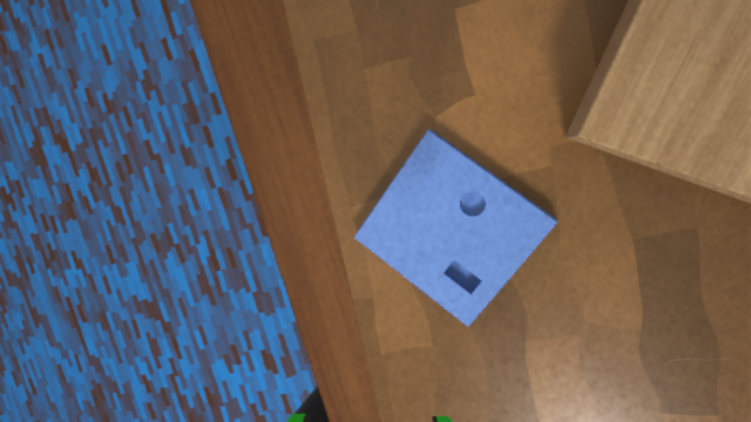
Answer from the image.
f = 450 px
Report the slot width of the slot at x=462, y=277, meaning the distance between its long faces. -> ~0.8 centimeters
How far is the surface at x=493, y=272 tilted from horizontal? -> ~0°
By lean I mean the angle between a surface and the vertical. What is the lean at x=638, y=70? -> ~90°
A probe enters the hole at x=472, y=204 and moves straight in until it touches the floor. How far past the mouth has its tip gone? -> ~0.4 centimeters
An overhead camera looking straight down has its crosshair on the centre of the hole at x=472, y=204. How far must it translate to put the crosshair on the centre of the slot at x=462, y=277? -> ~3.2 centimeters
